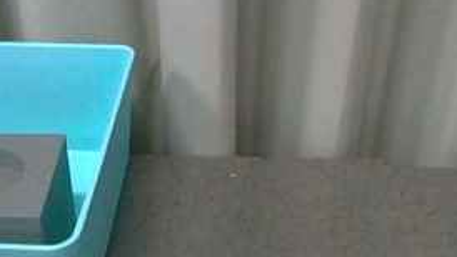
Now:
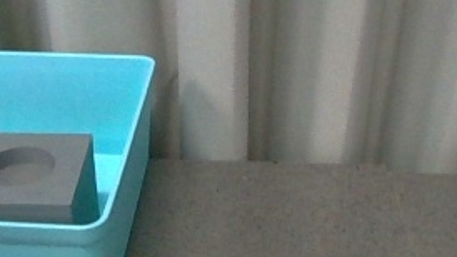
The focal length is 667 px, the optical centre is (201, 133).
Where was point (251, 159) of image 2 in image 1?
[239, 154]
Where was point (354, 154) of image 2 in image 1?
[349, 147]
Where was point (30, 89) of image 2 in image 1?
[0, 82]
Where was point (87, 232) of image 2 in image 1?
[58, 252]
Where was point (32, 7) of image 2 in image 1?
out of view
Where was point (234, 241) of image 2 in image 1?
[222, 247]
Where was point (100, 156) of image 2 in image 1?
[76, 153]
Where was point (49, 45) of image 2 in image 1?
[20, 33]
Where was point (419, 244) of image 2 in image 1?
[421, 248]
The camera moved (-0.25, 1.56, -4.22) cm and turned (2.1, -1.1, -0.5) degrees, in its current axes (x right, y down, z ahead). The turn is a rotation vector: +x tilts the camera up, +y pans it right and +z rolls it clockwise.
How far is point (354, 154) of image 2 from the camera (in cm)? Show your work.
Match in image 1: (349, 147)
Lens distortion: small
Without the rotation = (349, 147) rotated by (-2.1, 1.1, 0.5) degrees = (362, 173)
Parallax in y = 173 - 154 = 19 px
Pixels from centre = 173 - 133 = 40 px
Depth = (focal length * move down - pixels from centre * move ahead) / parallax = (667 * 1.56 - 40 * (-4.22)) / 19 = (1040.52 - (-168.8)) / 19 = 1209.32 / 19 = 63.6 cm
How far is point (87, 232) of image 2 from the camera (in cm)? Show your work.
Match in image 1: (58, 252)
Lens distortion: small
Without the rotation = (58, 252) rotated by (-2.1, 1.1, 0.5) degrees = (69, 276)
Parallax in y = 276 - 232 = 44 px
Pixels from centre = 276 - 133 = 143 px
Depth = (focal length * move down - pixels from centre * move ahead) / parallax = (667 * 1.56 - 143 * (-4.22)) / 44 = (1040.52 - (-603.46)) / 44 = 1643.98 / 44 = 37.4 cm
